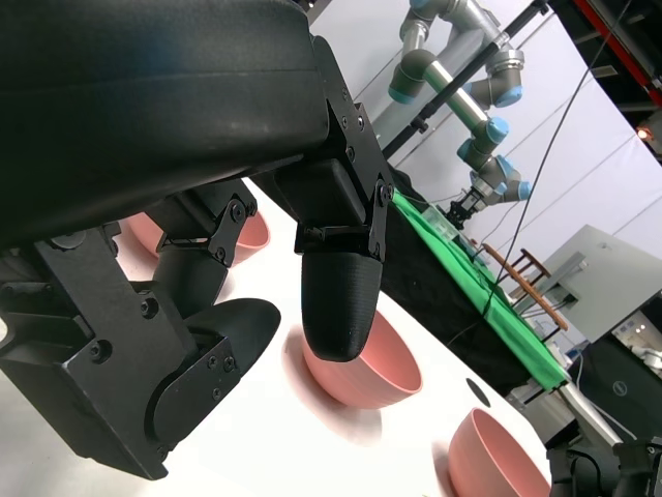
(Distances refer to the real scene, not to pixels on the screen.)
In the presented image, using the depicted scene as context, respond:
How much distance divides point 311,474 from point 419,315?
0.835 m

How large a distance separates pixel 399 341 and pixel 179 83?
361 mm

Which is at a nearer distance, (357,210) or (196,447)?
(357,210)

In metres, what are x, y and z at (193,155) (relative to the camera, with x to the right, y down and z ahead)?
(-0.023, -0.015, 0.065)

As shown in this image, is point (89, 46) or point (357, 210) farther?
point (357, 210)

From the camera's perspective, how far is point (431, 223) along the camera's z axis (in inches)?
45.41

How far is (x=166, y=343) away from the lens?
0.089m

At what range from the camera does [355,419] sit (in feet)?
1.136

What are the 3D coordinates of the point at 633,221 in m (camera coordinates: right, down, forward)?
(1.503, -0.139, 2.055)

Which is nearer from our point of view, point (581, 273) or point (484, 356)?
point (484, 356)

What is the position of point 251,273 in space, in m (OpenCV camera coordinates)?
(-0.083, 0.025, 0.402)

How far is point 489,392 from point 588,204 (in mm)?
1667

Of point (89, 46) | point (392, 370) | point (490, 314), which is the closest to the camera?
point (89, 46)

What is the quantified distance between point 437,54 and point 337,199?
1.944 m

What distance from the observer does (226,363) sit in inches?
4.10

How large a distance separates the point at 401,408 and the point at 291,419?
0.188 metres

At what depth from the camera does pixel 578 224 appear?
81.61 inches

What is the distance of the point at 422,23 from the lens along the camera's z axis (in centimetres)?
167.7

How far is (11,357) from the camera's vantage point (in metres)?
0.074

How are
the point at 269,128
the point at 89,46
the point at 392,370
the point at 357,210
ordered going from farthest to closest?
the point at 392,370, the point at 357,210, the point at 269,128, the point at 89,46

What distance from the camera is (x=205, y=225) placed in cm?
13.6

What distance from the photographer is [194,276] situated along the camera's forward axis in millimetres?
133

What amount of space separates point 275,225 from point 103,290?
0.494 metres
